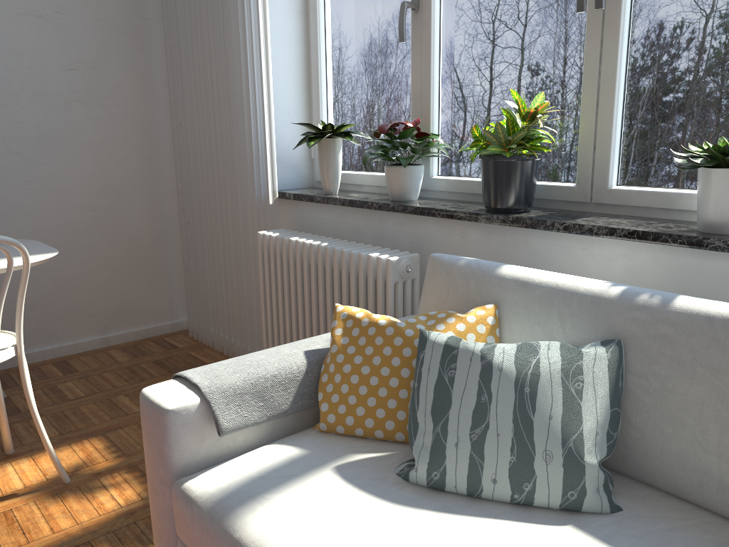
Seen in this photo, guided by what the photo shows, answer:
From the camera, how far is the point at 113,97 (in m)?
3.50

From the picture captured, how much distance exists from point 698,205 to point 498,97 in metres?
0.88

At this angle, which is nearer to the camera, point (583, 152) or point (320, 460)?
point (320, 460)

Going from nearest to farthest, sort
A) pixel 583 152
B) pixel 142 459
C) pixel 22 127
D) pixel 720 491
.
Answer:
pixel 720 491, pixel 583 152, pixel 142 459, pixel 22 127

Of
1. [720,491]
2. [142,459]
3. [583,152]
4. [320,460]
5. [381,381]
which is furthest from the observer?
[142,459]

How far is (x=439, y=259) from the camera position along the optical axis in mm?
1825

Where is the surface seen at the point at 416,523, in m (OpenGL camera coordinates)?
(0.10, -0.46, -1.20)

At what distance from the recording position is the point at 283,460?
1461 millimetres

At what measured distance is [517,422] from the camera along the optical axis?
1.27 metres

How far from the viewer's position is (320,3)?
2.89 meters

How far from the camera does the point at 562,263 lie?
1.87m

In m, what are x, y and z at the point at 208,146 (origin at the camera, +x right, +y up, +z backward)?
(-0.80, 0.71, -3.25)

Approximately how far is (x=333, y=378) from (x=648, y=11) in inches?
54.2

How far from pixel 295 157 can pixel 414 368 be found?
1.77 meters

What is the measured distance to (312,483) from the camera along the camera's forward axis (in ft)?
4.45

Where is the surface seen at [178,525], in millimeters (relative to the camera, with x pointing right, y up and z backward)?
(-422, -546, -1432)

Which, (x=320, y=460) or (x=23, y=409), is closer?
(x=320, y=460)

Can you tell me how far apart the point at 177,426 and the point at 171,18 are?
8.69 ft

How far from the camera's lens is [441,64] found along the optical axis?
243cm

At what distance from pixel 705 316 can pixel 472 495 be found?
590mm

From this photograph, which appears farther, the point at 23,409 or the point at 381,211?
the point at 23,409

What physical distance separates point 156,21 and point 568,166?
262 centimetres

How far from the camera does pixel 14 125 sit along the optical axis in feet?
10.5
